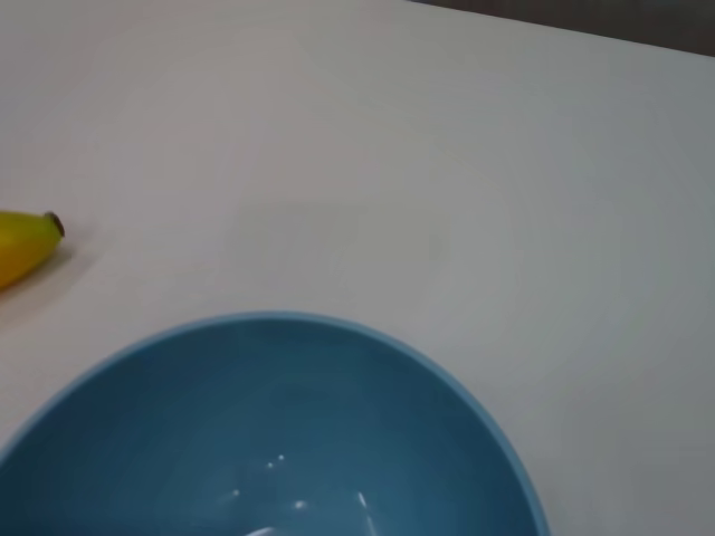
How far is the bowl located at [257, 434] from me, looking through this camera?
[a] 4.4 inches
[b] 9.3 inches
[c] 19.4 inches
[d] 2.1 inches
[b]
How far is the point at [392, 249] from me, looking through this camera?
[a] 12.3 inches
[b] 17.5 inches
[a]
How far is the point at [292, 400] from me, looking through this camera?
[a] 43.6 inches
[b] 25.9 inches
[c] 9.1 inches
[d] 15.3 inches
[c]
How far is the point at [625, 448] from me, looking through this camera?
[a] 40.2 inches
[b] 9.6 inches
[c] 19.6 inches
[b]
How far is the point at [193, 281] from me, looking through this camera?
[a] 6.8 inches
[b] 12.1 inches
[b]
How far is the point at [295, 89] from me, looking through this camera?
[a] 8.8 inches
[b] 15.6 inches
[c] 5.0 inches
[b]
